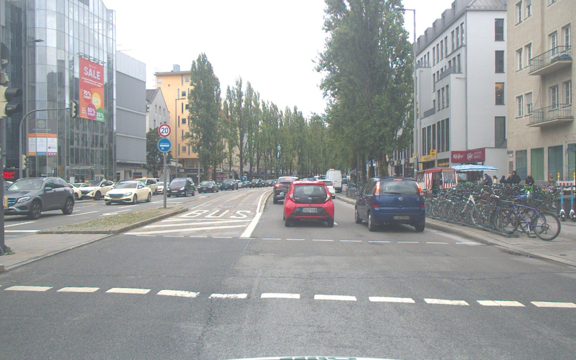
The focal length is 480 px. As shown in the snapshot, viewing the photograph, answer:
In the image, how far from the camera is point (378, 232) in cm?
1431

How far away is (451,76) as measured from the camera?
176 ft

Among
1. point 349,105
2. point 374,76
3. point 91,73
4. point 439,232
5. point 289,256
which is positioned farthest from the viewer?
point 91,73

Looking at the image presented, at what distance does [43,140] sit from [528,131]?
4805 centimetres

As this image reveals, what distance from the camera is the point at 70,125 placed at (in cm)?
5520

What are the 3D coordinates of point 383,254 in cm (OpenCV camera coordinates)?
(186, 152, 993)

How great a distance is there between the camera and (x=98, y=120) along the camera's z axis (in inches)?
2372

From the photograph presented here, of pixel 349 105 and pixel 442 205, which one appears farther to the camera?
pixel 349 105

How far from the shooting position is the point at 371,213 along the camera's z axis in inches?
575

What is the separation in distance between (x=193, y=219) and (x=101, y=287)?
1124 cm

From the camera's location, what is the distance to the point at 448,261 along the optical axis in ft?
30.1

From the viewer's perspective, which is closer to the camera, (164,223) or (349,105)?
(164,223)

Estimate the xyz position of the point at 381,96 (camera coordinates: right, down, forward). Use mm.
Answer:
(8519, -7360, 46404)

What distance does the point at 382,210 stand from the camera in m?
14.0

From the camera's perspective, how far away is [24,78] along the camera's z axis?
9.46m

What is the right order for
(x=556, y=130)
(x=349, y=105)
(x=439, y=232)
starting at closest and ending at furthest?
1. (x=439, y=232)
2. (x=556, y=130)
3. (x=349, y=105)

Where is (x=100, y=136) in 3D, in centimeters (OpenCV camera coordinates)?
(-2413, -490, 6064)

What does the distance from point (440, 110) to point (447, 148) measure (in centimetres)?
454

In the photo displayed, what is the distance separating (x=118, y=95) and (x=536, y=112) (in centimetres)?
5912

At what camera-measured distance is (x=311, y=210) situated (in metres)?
15.3

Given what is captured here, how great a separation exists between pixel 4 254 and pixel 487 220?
14279 mm

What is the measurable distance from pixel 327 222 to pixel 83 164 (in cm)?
5116

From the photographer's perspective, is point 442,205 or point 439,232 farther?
point 442,205
